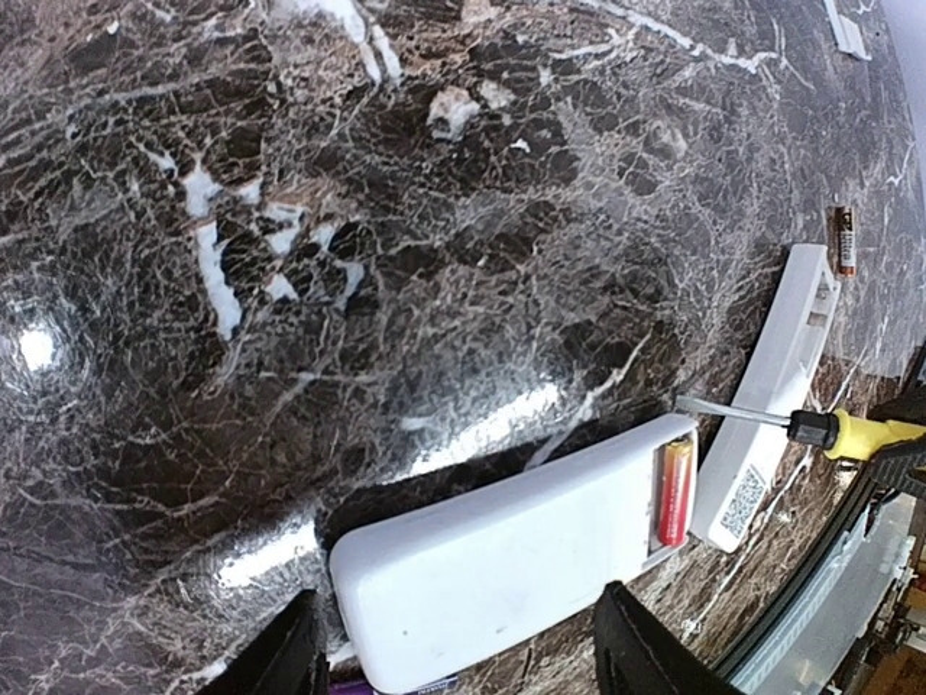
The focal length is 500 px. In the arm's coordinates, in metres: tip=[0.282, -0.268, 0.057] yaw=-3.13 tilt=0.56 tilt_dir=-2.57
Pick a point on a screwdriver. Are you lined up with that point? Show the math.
Screwdriver: pixel (844, 435)
Spot straight below the gripper: (416, 561)
Error right in the image: about 0.150 m
Error up in the image: about 0.013 m
Image right, in the arm's axes = (cos(yaw), sin(yaw)) = (cos(-3.13), sin(-3.13)) = (-1.000, -0.012)
Image up, in the arm's axes = (-sin(yaw), cos(yaw)) = (0.012, -1.000)
Move = error right * image right + error up * image up = 0.150 * (-1.000, -0.012) + 0.013 * (0.012, -1.000) = (-0.150, -0.015) m
Target = tip + move = (0.282, -0.268) + (-0.150, -0.015) = (0.132, -0.283) m
Length of the move = sqrt((-0.150)^2 + (-0.015)^2) = 0.151 m
Lined up (within 0.02 m)? 0.151 >= 0.02, so no
